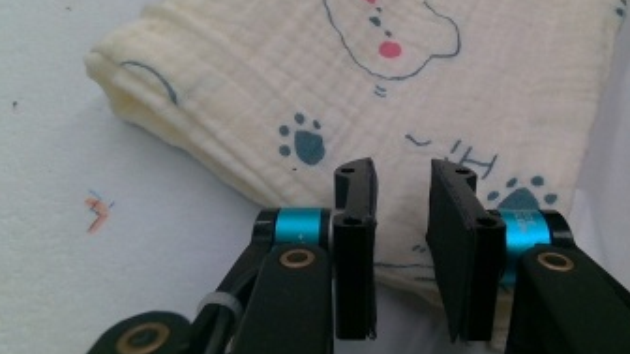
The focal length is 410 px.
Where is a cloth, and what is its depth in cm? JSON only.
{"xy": [321, 59], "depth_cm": 13.6}
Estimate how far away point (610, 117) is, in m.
0.143
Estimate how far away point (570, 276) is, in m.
0.066
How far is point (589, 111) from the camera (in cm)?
14.3
